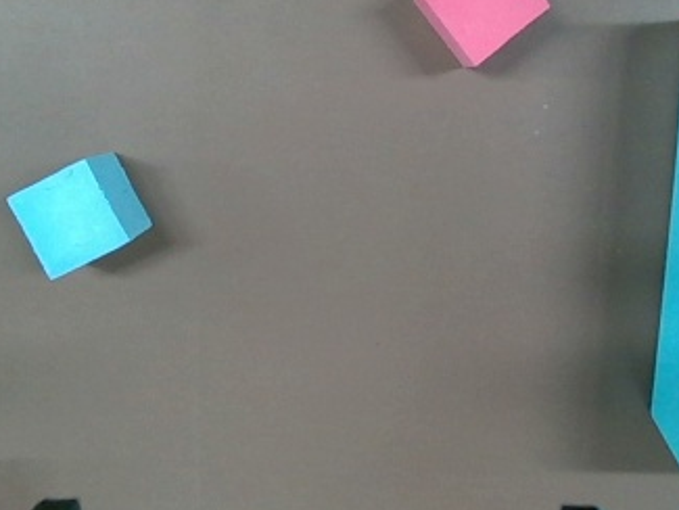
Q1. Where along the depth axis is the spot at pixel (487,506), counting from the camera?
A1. Looks like 62.7 centimeters.

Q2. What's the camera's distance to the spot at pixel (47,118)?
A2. Roughly 57.5 centimeters from the viewpoint.

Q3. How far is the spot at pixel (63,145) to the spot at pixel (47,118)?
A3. It's about 2.2 centimeters.

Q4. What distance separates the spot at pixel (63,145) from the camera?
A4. That's 57.9 centimeters.

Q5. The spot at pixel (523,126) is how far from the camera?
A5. About 56.4 centimeters from the camera.

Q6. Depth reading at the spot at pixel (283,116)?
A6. 56.9 centimeters from the camera.

